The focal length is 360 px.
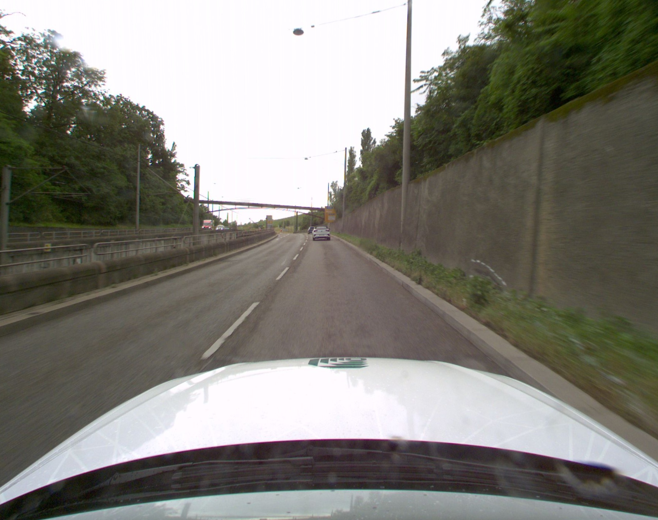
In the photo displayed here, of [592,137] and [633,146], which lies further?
[592,137]

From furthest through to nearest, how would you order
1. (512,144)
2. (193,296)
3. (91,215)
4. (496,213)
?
1. (91,215)
2. (193,296)
3. (496,213)
4. (512,144)

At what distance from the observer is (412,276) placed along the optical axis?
357 inches

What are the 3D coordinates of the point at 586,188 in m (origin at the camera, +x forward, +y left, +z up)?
(4.67, -3.46, 0.95)

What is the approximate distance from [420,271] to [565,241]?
4304mm

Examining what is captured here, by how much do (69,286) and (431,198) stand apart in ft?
33.1

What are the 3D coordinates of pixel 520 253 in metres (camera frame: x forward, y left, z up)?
(6.26, -3.38, 0.12)

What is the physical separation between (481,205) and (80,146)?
42.7 metres

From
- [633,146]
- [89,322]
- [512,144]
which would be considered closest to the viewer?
[633,146]

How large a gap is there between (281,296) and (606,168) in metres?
6.07

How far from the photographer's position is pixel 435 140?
587 inches

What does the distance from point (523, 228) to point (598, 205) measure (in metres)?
1.76

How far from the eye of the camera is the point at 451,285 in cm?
709

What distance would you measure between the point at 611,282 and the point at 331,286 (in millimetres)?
5885

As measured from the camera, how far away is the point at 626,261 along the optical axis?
158 inches

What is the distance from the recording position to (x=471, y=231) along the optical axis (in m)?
8.40

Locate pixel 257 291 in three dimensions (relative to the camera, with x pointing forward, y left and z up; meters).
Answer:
(8.62, 1.69, -0.72)

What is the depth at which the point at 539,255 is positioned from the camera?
5.69m

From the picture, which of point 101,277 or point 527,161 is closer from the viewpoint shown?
point 527,161

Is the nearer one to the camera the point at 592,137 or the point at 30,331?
the point at 592,137

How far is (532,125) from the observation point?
19.9ft

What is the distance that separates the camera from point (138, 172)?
1817 inches

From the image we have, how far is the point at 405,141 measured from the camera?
15.6 metres
